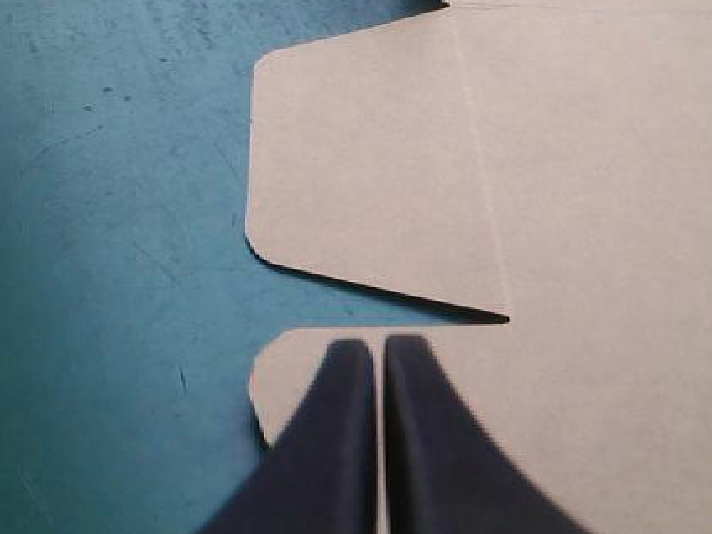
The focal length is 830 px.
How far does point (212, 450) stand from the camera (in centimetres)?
28.1

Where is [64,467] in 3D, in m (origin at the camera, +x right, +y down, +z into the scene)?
(-0.092, 0.063, 0.275)

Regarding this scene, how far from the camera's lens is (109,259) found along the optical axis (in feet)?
1.051

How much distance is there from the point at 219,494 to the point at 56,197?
140mm

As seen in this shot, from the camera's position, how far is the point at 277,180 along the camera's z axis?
34.6 centimetres

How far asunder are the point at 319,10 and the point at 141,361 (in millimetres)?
207

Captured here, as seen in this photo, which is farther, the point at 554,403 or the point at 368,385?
the point at 554,403

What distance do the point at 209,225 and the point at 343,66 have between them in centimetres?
11.1

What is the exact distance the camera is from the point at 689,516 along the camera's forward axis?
0.276m

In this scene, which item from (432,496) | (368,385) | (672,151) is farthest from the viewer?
(672,151)

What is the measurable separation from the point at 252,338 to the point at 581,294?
0.126 metres

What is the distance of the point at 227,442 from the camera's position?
0.283m

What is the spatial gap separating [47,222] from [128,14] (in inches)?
5.13

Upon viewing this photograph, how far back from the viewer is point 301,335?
0.306 m

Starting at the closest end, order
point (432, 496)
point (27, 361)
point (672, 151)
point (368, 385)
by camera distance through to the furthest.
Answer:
point (432, 496) → point (368, 385) → point (27, 361) → point (672, 151)

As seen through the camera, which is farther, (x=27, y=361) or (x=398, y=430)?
(x=27, y=361)

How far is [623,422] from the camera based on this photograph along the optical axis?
294mm

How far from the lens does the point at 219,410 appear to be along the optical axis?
28.8 centimetres

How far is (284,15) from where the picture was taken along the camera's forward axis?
1.339ft

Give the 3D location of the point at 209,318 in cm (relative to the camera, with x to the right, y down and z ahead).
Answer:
(-5.4, 1.8, 30.8)

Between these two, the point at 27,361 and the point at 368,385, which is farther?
the point at 27,361

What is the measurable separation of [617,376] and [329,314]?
0.347 ft

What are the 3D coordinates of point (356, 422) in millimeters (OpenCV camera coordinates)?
(0, 17, 94)
